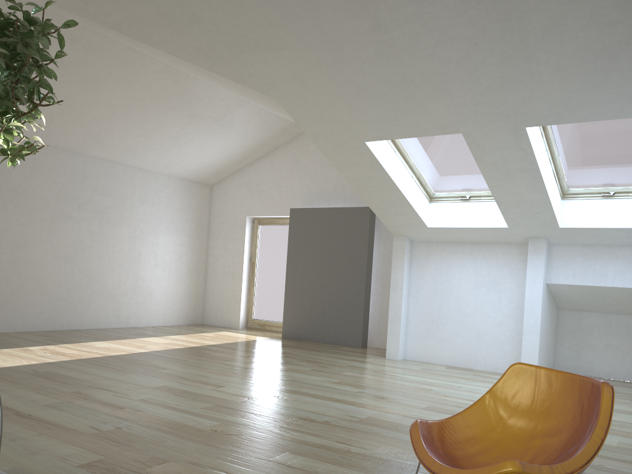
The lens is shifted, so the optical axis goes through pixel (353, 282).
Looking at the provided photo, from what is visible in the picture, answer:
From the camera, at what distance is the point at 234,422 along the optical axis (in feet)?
12.6

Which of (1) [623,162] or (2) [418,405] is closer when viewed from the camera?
(2) [418,405]

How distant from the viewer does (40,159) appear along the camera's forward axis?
806 centimetres

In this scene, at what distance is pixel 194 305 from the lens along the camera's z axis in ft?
35.2

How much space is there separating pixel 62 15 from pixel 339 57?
3337mm

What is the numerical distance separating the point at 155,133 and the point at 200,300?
11.6ft

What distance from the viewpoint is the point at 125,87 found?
732cm

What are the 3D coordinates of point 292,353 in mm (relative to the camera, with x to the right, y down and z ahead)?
(-842, 977, 7551)

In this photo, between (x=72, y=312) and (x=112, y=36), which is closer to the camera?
(x=112, y=36)

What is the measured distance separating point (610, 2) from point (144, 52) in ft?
17.1

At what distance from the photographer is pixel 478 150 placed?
17.4ft

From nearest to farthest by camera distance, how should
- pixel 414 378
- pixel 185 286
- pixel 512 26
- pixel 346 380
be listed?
pixel 512 26 < pixel 346 380 < pixel 414 378 < pixel 185 286

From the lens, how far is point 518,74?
4.25m

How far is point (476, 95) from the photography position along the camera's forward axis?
15.1 feet

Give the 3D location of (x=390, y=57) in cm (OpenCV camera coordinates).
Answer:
(30, -182, 442)

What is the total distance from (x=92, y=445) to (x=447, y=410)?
2752 mm

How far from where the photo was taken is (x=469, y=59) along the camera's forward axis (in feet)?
13.9

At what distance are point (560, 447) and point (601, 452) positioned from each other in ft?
5.95

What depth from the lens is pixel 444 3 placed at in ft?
12.5

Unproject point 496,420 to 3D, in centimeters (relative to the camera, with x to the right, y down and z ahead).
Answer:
(63, 61, 240)

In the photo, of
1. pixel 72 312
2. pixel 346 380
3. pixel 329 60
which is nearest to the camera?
pixel 329 60

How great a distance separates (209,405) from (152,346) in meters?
3.44

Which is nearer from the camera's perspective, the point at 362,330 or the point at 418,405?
the point at 418,405
